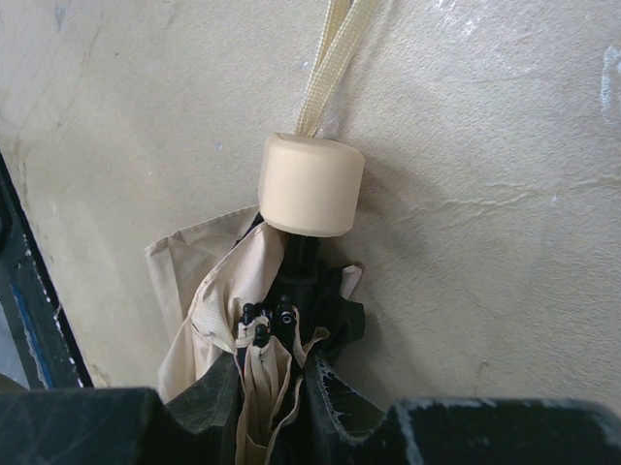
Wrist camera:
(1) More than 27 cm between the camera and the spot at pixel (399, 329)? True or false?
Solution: False
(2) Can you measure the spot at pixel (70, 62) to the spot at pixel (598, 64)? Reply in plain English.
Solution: The distance of the spot at pixel (70, 62) from the spot at pixel (598, 64) is about 30 cm.
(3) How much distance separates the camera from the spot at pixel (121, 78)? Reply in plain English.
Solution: Measured from the camera, the spot at pixel (121, 78) is 24 cm away.
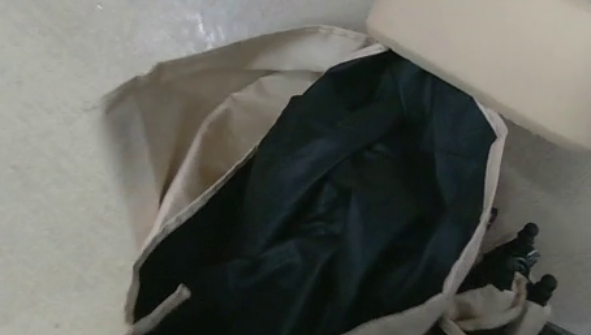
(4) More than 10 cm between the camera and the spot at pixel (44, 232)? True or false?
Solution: True
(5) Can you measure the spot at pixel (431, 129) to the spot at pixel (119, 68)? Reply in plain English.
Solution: The distance of the spot at pixel (431, 129) from the spot at pixel (119, 68) is about 10 cm.
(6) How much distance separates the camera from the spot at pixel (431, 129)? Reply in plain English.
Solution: Measured from the camera, the spot at pixel (431, 129) is 10 cm away.
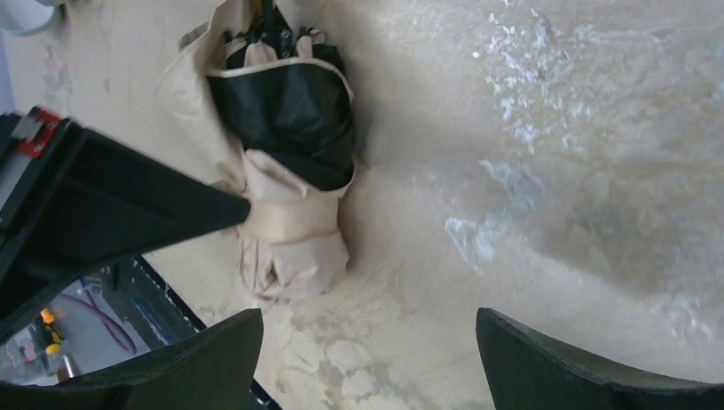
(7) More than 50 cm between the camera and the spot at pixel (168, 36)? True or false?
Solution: False
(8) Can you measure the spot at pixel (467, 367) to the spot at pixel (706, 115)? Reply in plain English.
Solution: The distance of the spot at pixel (467, 367) from the spot at pixel (706, 115) is about 16 cm.
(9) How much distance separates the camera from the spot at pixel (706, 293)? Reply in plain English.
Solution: Measured from the camera, the spot at pixel (706, 293) is 14 cm away.
